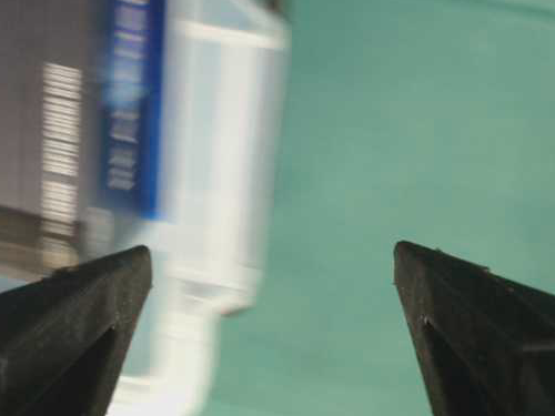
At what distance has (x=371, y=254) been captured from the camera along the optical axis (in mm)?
377

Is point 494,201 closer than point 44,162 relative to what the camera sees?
No

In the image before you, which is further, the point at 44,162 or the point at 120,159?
the point at 120,159

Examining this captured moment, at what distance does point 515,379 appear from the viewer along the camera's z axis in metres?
0.089

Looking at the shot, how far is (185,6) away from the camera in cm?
19.0

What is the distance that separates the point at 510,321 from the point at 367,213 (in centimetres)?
27.0

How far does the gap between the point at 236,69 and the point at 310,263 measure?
0.200 meters

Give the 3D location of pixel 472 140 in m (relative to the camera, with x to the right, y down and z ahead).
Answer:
(0.095, -0.033, 0.354)

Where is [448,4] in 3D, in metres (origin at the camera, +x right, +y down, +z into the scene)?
(0.079, -0.094, 0.336)

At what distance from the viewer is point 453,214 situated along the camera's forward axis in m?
0.366

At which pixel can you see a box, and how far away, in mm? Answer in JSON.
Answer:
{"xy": [20, 125], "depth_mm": 254}

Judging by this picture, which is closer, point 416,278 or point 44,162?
point 416,278

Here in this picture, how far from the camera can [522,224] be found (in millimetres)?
364

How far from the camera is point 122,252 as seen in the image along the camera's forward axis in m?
0.143

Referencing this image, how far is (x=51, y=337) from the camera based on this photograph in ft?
0.347

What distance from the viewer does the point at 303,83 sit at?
13.91 inches

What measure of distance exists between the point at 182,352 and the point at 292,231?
162 mm
